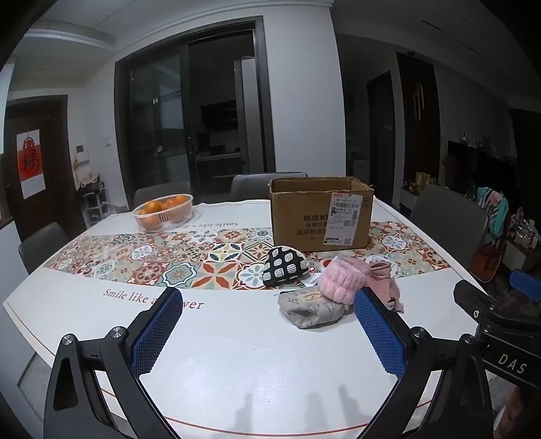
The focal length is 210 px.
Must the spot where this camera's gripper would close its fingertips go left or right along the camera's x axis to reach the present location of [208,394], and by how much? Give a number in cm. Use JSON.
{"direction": "left", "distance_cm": 7.6}

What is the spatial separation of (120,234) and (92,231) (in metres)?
0.30

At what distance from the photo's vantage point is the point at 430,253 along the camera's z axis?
419mm

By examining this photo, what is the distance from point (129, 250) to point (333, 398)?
0.67 m

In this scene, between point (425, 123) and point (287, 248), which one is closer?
point (287, 248)

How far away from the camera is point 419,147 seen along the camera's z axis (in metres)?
2.06

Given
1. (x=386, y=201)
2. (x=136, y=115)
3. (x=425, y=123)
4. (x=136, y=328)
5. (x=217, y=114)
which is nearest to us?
(x=136, y=328)

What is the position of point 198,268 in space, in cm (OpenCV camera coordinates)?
(-16.1, 9.2, 46.1)

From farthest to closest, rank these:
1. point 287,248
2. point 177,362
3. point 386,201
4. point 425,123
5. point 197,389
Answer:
1. point 386,201
2. point 425,123
3. point 287,248
4. point 177,362
5. point 197,389

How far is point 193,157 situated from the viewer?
173.1cm

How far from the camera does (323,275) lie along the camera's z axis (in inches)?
12.72

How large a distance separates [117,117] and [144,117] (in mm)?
318

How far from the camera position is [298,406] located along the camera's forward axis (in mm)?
177

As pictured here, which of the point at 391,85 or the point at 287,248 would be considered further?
the point at 391,85

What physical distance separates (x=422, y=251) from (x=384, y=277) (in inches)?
9.45

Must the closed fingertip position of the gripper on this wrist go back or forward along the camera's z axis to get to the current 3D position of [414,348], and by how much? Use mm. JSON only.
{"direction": "back", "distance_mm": 76}

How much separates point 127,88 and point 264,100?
148.4cm

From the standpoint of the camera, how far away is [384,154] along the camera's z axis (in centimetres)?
278.9

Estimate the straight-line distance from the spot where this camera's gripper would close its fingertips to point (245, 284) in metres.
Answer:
0.29

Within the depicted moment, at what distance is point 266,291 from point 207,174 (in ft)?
11.82

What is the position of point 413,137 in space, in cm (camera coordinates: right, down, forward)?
(189.9, -120.1, 202.1)

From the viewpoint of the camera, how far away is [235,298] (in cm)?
36.6

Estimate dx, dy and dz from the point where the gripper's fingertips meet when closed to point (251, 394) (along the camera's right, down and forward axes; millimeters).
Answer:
(-20, 169, 67)

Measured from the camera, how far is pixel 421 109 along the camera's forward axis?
5.910ft

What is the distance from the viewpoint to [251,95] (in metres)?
1.53

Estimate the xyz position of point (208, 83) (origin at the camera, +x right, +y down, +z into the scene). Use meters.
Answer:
(-1.077, -2.664, 2.993)

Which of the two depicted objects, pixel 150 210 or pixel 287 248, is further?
pixel 150 210
